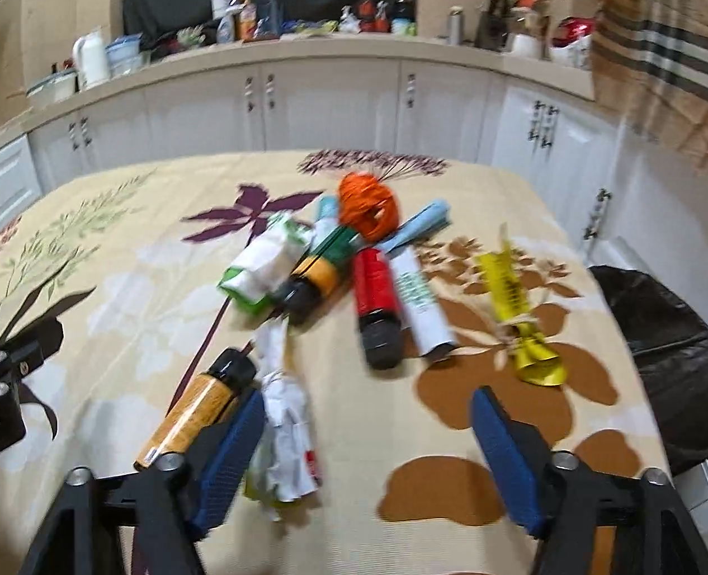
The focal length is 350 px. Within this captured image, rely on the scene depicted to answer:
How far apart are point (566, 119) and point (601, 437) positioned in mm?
793

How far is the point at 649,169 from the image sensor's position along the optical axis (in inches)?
15.88

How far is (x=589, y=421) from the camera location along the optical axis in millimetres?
129

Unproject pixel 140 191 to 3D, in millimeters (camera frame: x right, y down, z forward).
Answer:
(-261, -120, 352)

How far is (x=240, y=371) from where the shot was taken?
5.49 inches

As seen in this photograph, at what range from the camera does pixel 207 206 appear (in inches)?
11.84

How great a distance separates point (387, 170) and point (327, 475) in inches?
12.26

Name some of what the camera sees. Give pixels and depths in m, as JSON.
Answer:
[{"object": "floral tablecloth", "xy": [346, 548], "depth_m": 0.097}, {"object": "orange-green bottle", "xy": [312, 279], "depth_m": 0.184}, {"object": "red bottle", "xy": [377, 302], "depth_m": 0.168}, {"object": "orange crumpled bag", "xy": [368, 207], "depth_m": 0.230}, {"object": "yellow bottle", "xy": [195, 408], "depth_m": 0.121}, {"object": "yellow foil wrapper", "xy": [519, 313], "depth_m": 0.168}]

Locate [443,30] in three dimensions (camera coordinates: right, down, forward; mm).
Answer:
(384, -1166, 1197)

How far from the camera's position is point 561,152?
678mm

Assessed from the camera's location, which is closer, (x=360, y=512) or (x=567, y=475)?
(x=567, y=475)

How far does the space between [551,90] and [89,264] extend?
3.197ft

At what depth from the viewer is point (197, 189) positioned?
0.336 metres

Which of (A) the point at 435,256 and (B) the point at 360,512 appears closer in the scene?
(B) the point at 360,512

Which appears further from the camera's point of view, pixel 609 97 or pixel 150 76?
pixel 150 76

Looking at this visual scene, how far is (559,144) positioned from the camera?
0.679 meters

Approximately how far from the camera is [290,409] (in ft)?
0.415

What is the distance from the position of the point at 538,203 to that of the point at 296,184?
24.7cm
